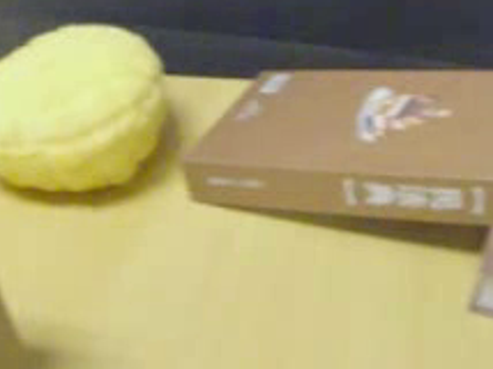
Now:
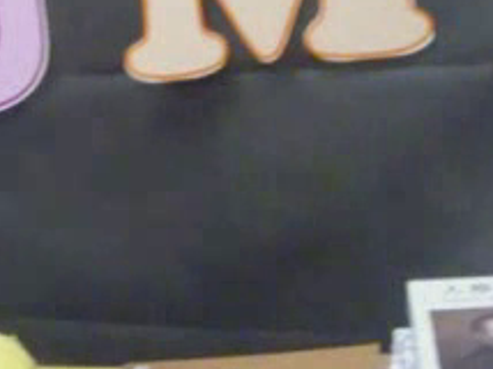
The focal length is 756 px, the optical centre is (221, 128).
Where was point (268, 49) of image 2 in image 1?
out of view
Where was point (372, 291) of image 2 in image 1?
out of view
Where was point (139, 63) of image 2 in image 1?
out of view
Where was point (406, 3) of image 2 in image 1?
out of view
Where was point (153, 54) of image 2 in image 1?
out of view
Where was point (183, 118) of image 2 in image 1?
out of view
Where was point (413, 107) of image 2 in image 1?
out of view
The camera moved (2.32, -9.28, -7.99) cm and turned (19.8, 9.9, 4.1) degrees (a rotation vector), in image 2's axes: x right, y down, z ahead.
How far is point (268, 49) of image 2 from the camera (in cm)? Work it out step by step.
Same point in image 1: out of view, so can't triangulate
Estimated depth ~ 87.4 cm
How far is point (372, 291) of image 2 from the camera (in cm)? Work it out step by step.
Same point in image 1: out of view, so can't triangulate
Estimated depth ~ 90.6 cm
